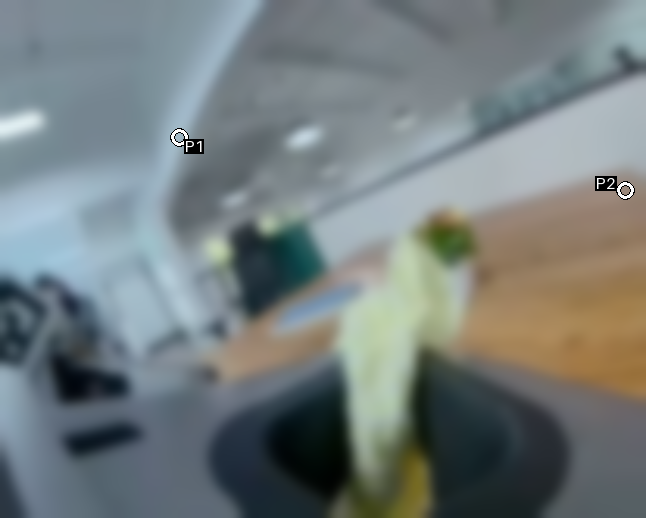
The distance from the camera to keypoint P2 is 34 centimeters.
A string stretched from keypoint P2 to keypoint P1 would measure 321 centimeters.
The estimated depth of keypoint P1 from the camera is 253 centimeters.
